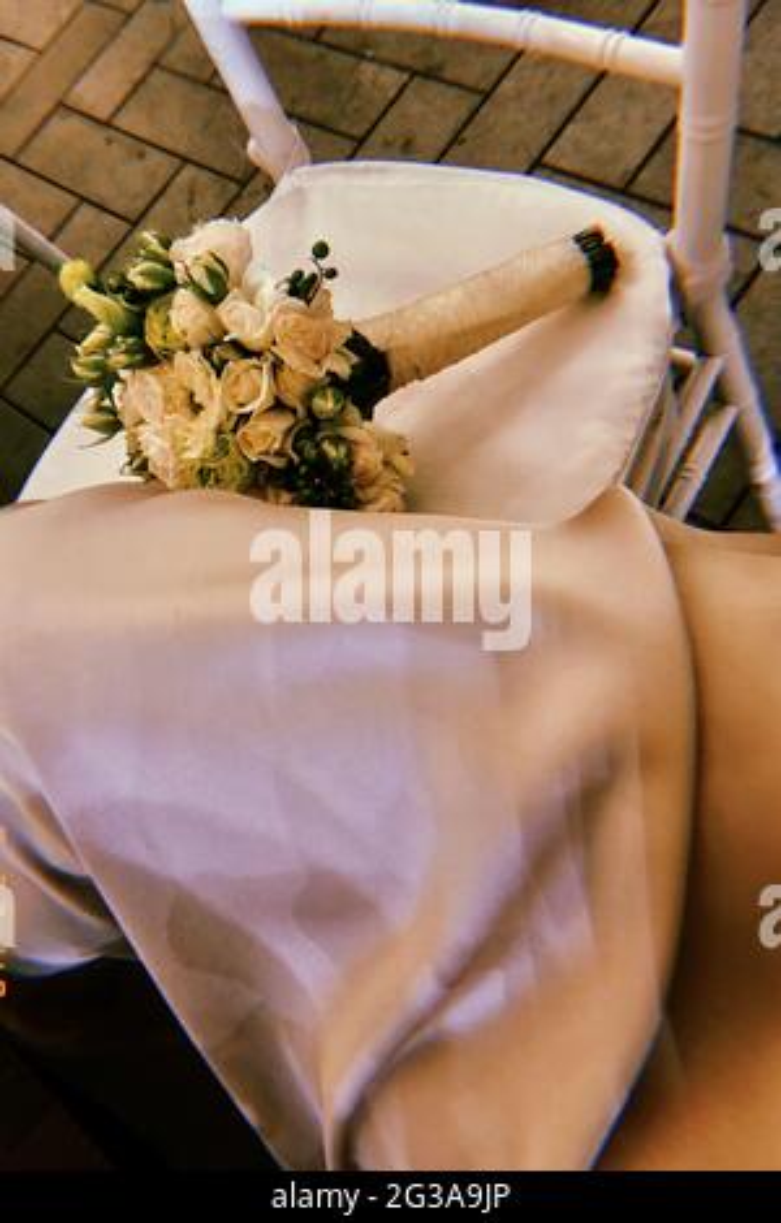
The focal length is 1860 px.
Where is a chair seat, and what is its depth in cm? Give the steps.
Position in the image: (503, 391)
Endpoints: (76, 412), (665, 360)
Size in the image = √((665 − 76)² + (412 − 360)²) = 591 px
Physical size ≈ 38.4 cm
Depth = focal length × physical size ÷ size in the image = 1860 × 38.4 ÷ 591 = 120.9 cm
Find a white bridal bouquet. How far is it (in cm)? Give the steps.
Position in the image: (285, 360)
Endpoints: (82, 381), (607, 287)
Size in the image = √((607 − 82)² + (381 − 287)²) = 533 px
Physical size ≈ 31.9 cm
Depth = focal length × physical size ÷ size in the image = 1860 × 31.9 ÷ 533 = 111.3 cm
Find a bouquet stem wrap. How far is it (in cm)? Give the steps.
Position in the image: (490, 305)
Endpoints: (383, 352), (613, 248)
Size in the image = √((613 − 383)² + (352 − 248)²) = 252 px
Physical size ≈ 16.1 cm
Depth = focal length × physical size ÷ size in the image = 1860 × 16.1 ÷ 252 = 118.8 cm
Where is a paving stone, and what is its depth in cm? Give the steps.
Position in the image: (428, 55)
Endpoints: (324, 35), (503, 71)
Size in the image = √((503 − 324)² + (71 − 35)²) = 183 px
Physical size ≈ 19.3 cm
Depth = focal length × physical size ÷ size in the image = 1860 × 19.3 ÷ 183 = 196.2 cm
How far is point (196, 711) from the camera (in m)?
0.900
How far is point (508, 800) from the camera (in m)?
0.879
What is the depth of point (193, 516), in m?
0.956
